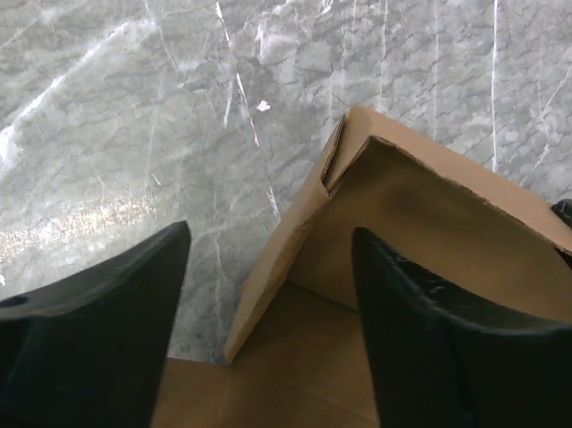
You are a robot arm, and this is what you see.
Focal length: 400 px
the cardboard box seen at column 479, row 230 from gripper fingertips	3.4 inches
